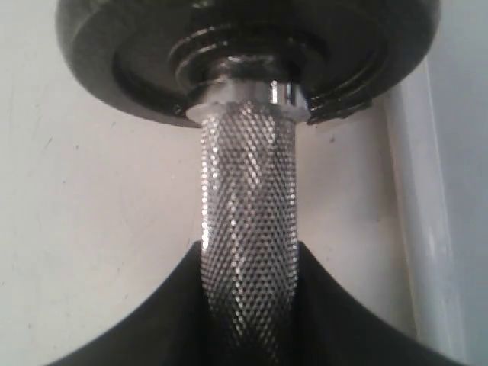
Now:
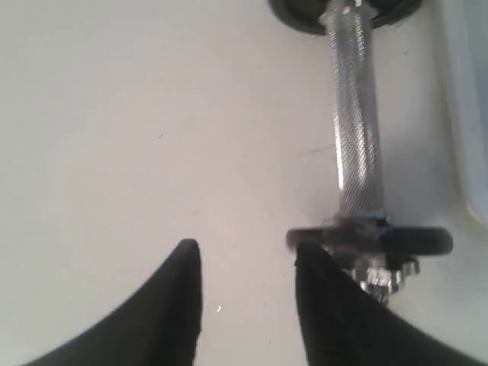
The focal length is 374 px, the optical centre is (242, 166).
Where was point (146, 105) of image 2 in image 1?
out of view
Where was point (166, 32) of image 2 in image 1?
out of view
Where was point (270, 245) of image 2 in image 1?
out of view
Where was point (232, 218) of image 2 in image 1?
out of view
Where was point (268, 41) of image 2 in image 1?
[122, 139]
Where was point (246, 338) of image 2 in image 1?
out of view
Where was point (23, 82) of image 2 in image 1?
out of view
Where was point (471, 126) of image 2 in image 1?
[452, 315]
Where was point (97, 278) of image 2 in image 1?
out of view
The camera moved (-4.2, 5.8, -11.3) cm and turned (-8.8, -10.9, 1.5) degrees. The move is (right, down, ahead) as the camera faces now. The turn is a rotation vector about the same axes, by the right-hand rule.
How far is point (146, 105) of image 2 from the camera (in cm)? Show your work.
Match in image 1: out of view, so can't triangulate
Depth by eye ≈ 31.6 cm
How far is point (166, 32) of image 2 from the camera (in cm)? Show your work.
Match in image 1: out of view, so can't triangulate
Depth by eye ≈ 31.0 cm
